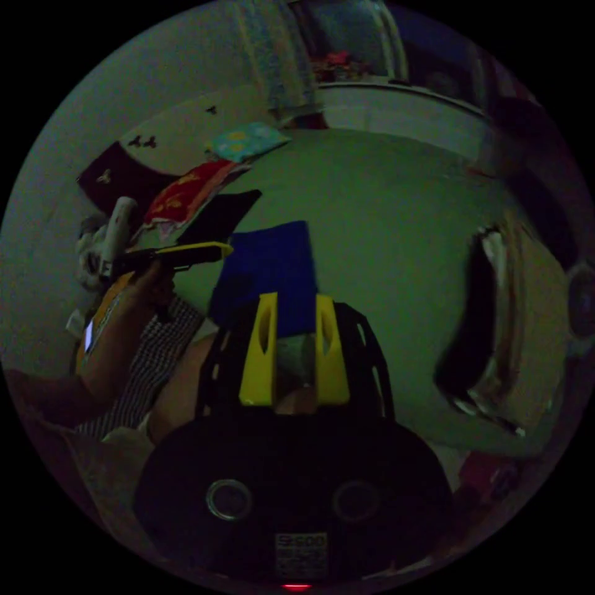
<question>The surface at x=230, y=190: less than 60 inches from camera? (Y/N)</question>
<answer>Y.</answer>
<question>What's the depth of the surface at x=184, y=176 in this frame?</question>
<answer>33 inches.</answer>
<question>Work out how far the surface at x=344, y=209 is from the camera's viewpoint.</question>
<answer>22 inches.</answer>
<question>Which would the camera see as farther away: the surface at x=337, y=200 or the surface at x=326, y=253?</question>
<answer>The surface at x=337, y=200.</answer>
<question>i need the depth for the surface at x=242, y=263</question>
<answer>22 inches.</answer>
